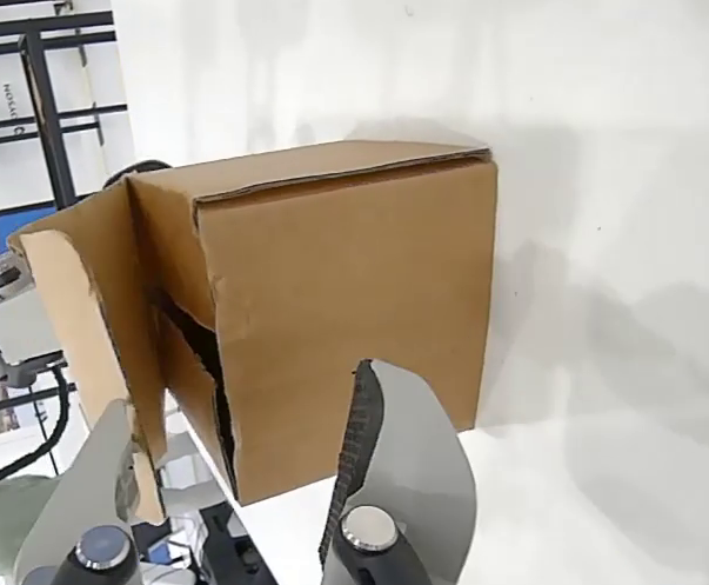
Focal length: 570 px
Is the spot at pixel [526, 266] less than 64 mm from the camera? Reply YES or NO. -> NO.
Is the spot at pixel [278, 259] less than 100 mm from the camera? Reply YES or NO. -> NO.
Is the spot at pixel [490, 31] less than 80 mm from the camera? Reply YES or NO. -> NO.
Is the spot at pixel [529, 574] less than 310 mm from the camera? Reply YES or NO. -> YES.
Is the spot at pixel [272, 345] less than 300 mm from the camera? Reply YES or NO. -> YES.
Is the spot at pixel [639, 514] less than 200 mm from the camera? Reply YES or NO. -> YES.
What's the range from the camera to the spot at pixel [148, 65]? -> About 435 mm.
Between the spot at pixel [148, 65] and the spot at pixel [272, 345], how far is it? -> About 380 mm.
